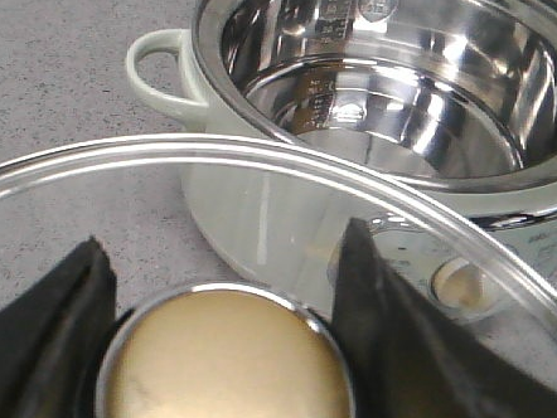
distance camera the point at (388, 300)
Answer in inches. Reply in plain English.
The point at (388, 300) has a depth from the camera of 4.1in.
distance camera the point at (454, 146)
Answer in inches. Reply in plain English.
The point at (454, 146) has a depth from the camera of 17.2in.
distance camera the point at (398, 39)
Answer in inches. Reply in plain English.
The point at (398, 39) has a depth from the camera of 17.6in.
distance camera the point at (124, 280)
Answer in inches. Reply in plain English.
The point at (124, 280) has a depth from the camera of 14.7in.
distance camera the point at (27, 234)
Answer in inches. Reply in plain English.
The point at (27, 234) has a depth from the camera of 15.3in.
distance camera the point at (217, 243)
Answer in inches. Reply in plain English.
The point at (217, 243) has a depth from the camera of 13.7in.
